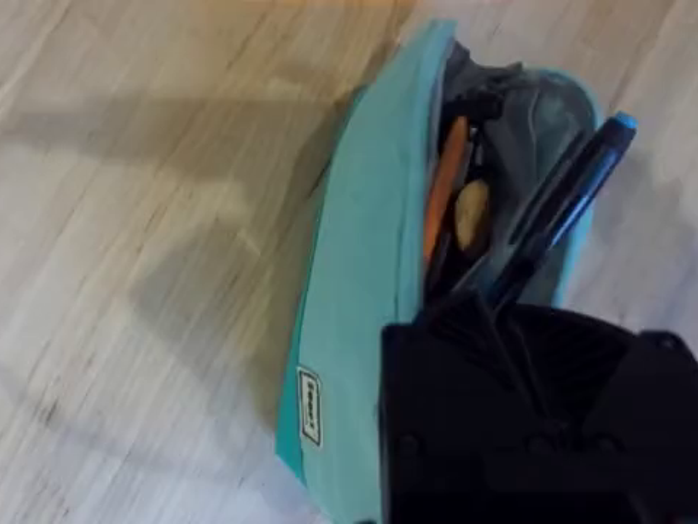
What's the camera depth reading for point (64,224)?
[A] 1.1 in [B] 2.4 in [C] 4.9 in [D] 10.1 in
[D] 10.1 in
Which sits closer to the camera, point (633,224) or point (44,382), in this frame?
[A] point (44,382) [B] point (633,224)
[A] point (44,382)
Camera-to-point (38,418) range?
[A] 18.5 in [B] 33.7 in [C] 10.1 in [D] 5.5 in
[C] 10.1 in
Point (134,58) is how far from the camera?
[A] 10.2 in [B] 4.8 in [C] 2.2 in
[A] 10.2 in
